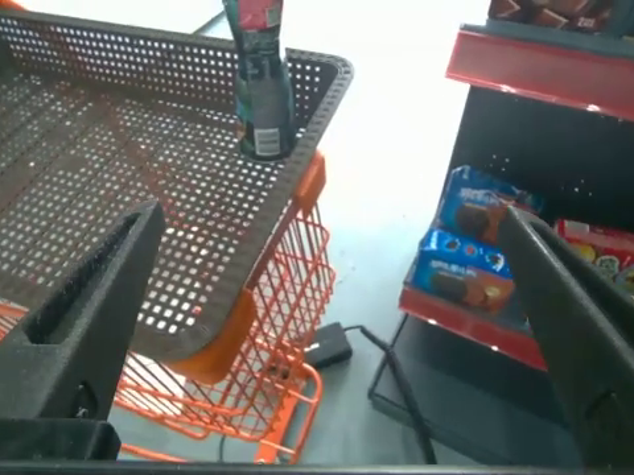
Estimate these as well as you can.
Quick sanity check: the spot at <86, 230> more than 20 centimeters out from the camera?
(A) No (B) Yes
(B)

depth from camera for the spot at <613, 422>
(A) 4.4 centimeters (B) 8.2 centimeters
(B)

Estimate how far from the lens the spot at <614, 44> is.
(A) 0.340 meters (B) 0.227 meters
(A)

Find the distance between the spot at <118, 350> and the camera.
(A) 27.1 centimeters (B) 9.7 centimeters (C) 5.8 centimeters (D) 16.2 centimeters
(B)

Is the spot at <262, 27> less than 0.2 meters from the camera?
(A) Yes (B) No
(B)

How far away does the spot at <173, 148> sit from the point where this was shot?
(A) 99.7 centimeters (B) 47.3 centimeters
(B)

